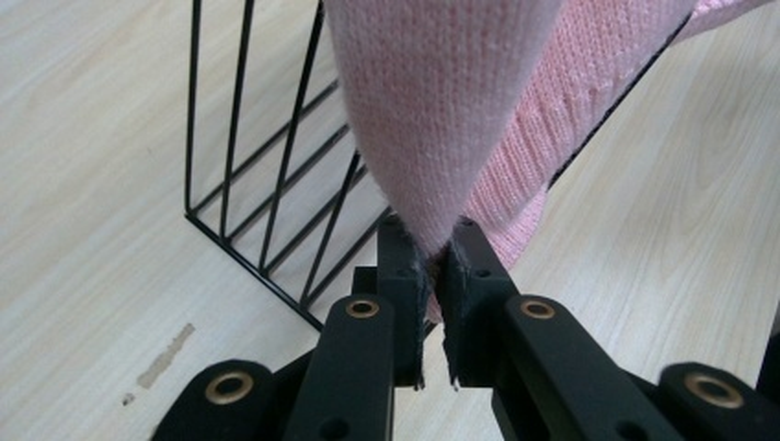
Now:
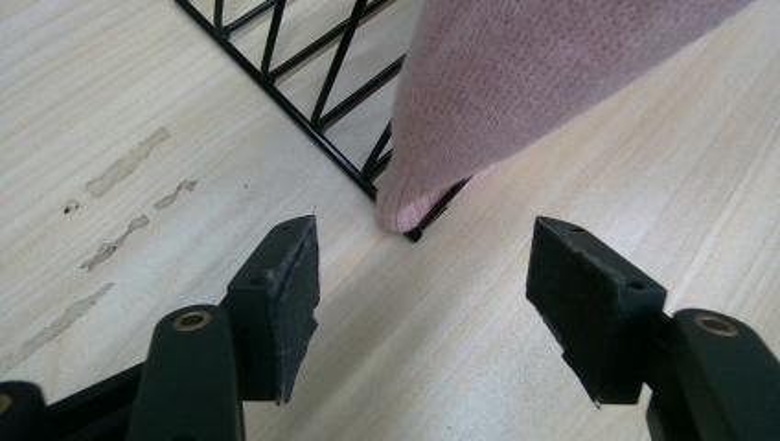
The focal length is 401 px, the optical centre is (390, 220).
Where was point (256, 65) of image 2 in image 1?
[254, 261]
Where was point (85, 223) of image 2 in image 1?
[139, 411]
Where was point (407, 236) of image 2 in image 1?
hidden
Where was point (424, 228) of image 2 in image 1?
hidden
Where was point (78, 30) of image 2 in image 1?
[119, 254]
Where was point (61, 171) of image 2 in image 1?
[118, 371]
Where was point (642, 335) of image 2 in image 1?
on the gripper
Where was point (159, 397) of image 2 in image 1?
on the gripper
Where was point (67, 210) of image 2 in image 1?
[125, 402]
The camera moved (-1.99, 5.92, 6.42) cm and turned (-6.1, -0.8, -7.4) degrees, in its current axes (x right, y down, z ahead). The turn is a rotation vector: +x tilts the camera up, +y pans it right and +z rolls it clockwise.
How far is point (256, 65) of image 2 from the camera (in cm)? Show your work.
Same point in image 1: (254, 261)
Lens distortion: small
With the camera's turn undone = (254, 261) rotated by (6.1, 0.8, 7.4) degrees = (259, 201)
Disparity in y = 201 − 65 = 136 px
Pixels from centre = 201 − 220 = -19 px
Depth = (focal length × move down − pixels from centre × move ahead) ÷ disparity = (401 × 5.92 − (-19) × 6.42) ÷ 136 = (2373.92 − (-121.98)) ÷ 136 = 2495.9 ÷ 136 = 18.4 cm
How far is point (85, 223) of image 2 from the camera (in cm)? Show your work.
Same point in image 1: (139, 411)
Lens distortion: small
With the camera's turn undone = (139, 411) rotated by (6.1, 0.8, 7.4) degrees = (138, 328)
Disparity in y = 328 − 223 = 105 px
Pixels from centre = 328 − 220 = 108 px
Depth = (focal length × move down − pixels from centre × move ahead) ÷ disparity = (401 × 5.92 − 108 × 6.42) ÷ 105 = (2373.92 − 693.36) ÷ 105 = 1680.56 ÷ 105 = 16.0 cm
